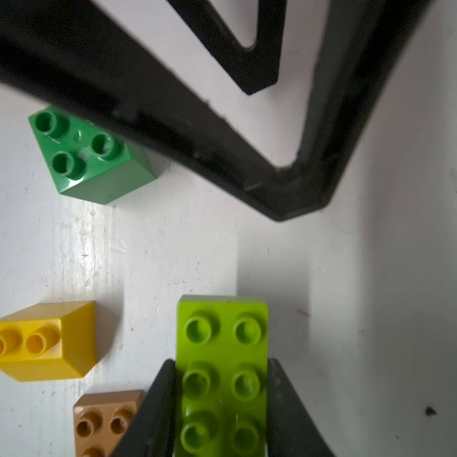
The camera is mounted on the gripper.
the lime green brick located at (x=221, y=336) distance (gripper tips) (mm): 21
